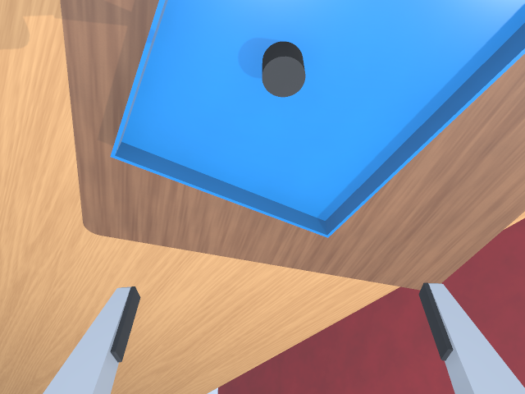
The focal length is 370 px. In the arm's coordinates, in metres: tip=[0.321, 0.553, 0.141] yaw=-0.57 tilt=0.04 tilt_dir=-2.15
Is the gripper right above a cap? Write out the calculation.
Cap: pixel (283, 69)
Going straight down, the gripper lands at: (272, 70)
Error right in the image ≈ 0.007 m
Error up in the image ≈ 0.001 m
Image right, in the arm's axes = (cos(yaw), sin(yaw)) = (cos(-0.57), sin(-0.57)) = (0.842, -0.540)
Image up, in the arm's axes = (-sin(yaw), cos(yaw)) = (0.540, 0.842)
Move = error right × image right + error up × image up = 0.007 × (0.842, -0.540) + 0.001 × (0.540, 0.842) = (0.006, -0.003) m
New position = tip + move = (0.321, 0.553) + (0.006, -0.003) = (0.327, 0.550) m
Length of the move = √(0.006² + (-0.003)²) = 0.007 m
Lined up (within 0.02 m)? 0.007 < 0.02, so yes
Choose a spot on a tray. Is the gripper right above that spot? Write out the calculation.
Tray: pixel (340, 109)
Going straight down, the gripper lands at: (272, 70)
Error right in the image ≈ 0.051 m
Error up in the image ≈ -0.044 m
Image right, in the arm's axes = (cos(yaw), sin(yaw)) = (cos(-0.57), sin(-0.57)) = (0.842, -0.540)
Image up, in the arm's axes = (-sin(yaw), cos(yaw)) = (0.540, 0.842)
Move = error right × image right + error up × image up = 0.051 × (0.842, -0.540) + (-0.044) × (0.540, 0.842) = (0.019, -0.065) m
New position = tip + move = (0.321, 0.553) + (0.019, -0.065) = (0.340, 0.488) m
Length of the move = √(0.019² + (-0.065)²) = 0.068 m
Lined up (within 0.02 m)? 0.068 ≥ 0.02, so no
